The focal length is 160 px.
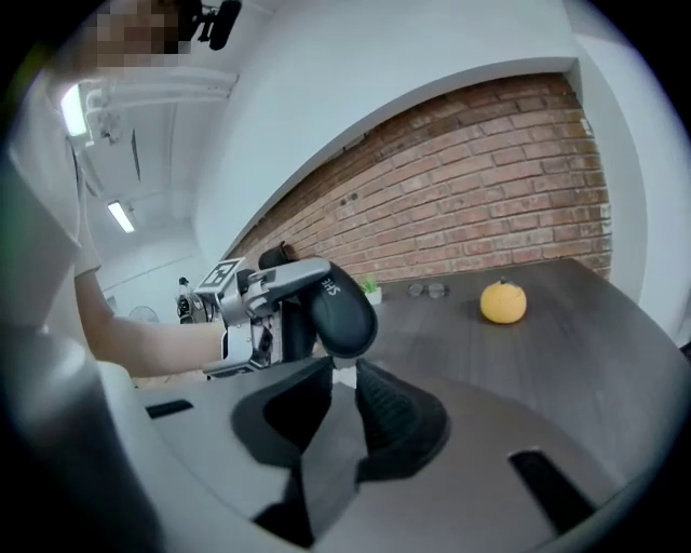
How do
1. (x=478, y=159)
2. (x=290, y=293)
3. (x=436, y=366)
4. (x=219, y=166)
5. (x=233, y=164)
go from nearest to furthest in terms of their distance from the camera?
(x=290, y=293) < (x=436, y=366) < (x=478, y=159) < (x=233, y=164) < (x=219, y=166)

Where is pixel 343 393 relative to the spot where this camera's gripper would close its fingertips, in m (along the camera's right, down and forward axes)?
(0.000, 0.159, 0.150)

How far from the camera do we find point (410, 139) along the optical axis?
0.49 m

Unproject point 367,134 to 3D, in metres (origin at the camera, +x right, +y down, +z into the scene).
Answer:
(0.088, -0.623, 0.572)

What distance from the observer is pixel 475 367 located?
204 mm

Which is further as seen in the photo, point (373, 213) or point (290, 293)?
point (373, 213)

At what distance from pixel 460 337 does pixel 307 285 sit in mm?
317

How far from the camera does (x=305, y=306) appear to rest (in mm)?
181

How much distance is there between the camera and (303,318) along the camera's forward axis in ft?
0.62

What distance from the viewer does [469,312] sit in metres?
0.34

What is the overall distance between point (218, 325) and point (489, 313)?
1.539 feet

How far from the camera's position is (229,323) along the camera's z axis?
0.15m

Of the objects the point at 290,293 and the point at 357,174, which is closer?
the point at 290,293

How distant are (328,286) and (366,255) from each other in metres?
0.65

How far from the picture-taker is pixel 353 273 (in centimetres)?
88.4

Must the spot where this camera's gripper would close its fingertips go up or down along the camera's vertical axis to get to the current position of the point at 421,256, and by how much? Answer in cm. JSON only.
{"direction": "up", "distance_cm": 13.9}

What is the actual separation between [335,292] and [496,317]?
1.102 ft

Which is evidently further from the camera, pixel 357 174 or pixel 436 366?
pixel 357 174

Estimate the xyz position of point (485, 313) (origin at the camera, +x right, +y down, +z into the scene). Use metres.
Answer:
(0.300, 0.080, 0.286)

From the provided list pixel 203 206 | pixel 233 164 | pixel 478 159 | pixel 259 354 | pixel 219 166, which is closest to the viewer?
pixel 259 354

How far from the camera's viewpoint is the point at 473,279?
47.7cm

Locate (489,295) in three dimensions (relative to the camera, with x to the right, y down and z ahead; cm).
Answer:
(30.2, 4.0, 27.9)

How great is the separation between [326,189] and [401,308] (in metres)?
0.70

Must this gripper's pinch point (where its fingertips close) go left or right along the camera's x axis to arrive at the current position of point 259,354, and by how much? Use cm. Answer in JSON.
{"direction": "left", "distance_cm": 8.1}

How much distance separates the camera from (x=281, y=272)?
0.17 m

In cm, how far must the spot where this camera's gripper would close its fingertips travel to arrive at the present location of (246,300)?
11.6

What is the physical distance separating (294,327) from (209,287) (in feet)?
0.38
